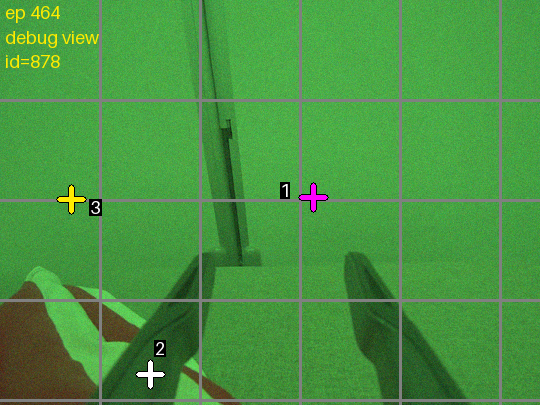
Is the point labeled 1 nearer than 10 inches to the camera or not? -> No
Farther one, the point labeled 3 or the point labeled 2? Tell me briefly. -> I'd go with the point labeled 3.
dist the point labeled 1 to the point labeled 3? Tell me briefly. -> It comes to 20.5 inches.
